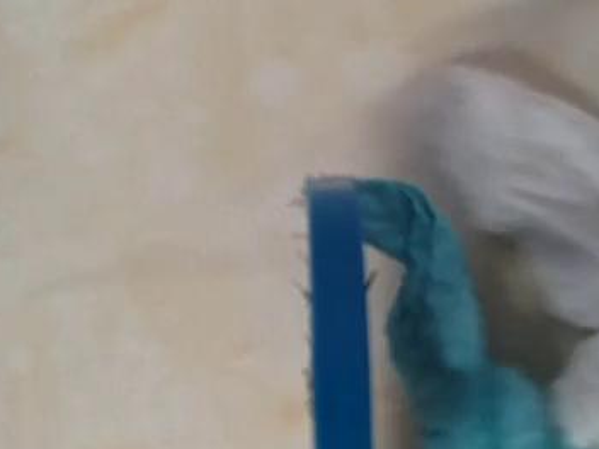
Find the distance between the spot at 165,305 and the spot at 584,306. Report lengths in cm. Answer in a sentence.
The straight-line distance between the spot at 165,305 and the spot at 584,306 is 13.6 cm.

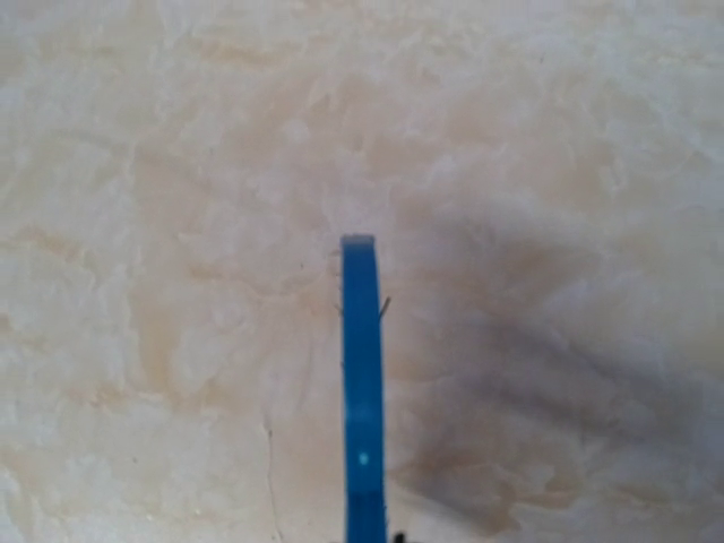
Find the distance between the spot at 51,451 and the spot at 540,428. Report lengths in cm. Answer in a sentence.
The straight-line distance between the spot at 51,451 and the spot at 540,428 is 22.0 cm.

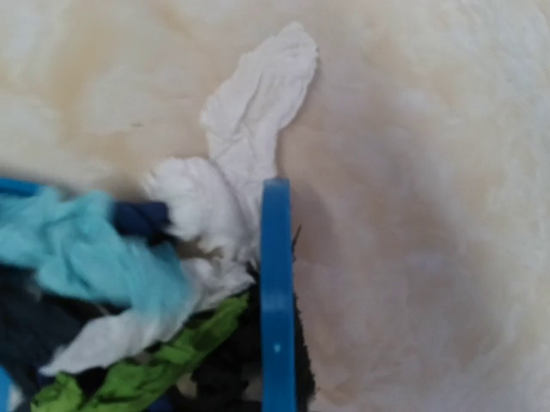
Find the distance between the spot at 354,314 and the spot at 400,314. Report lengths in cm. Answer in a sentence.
The straight-line distance between the spot at 354,314 and the spot at 400,314 is 2.8 cm.

